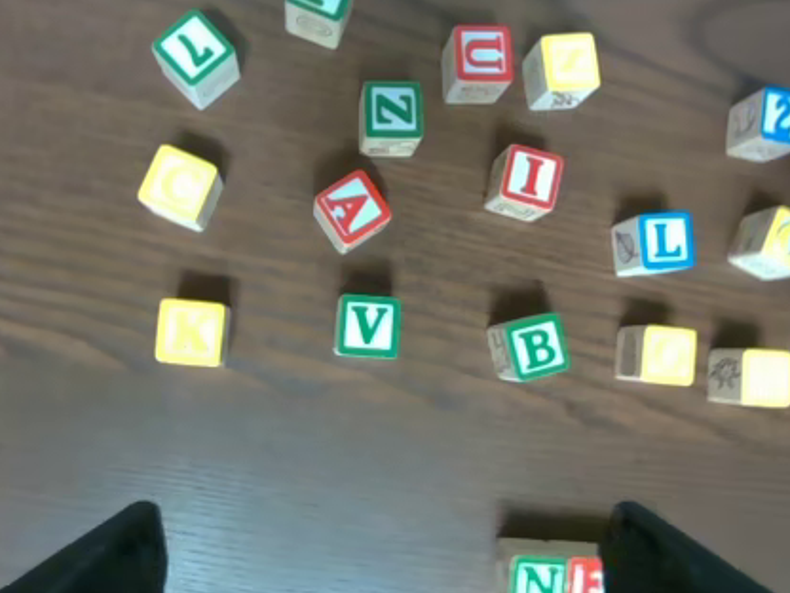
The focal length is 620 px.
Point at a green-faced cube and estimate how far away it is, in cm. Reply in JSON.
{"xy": [394, 99], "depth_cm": 31.4}
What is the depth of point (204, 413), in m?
0.32
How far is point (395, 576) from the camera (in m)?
0.33
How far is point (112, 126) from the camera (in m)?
0.33
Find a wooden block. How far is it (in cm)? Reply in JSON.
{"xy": [477, 54], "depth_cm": 32.1}
